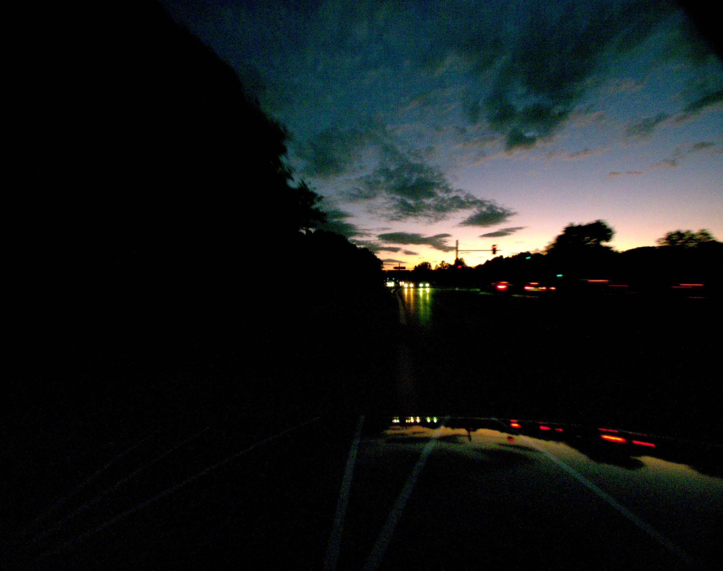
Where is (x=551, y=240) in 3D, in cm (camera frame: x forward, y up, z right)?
(5433, 1015, 4043)

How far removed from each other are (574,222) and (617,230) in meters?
5.98

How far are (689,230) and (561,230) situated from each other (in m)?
24.4

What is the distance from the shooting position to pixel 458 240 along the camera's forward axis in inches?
1408

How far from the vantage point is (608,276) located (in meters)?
42.5

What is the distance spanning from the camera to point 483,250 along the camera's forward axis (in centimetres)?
3543

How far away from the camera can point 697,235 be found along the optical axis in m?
49.0

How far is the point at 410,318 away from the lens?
11256 mm

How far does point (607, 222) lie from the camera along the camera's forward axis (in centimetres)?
4023

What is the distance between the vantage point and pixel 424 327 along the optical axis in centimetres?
901

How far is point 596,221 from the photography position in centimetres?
4030

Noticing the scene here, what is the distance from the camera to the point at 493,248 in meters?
35.0

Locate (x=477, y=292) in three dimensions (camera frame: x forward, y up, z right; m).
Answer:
(27.18, -0.50, 12.22)

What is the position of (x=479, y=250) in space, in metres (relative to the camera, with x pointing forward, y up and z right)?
(35.54, 5.25, 16.39)
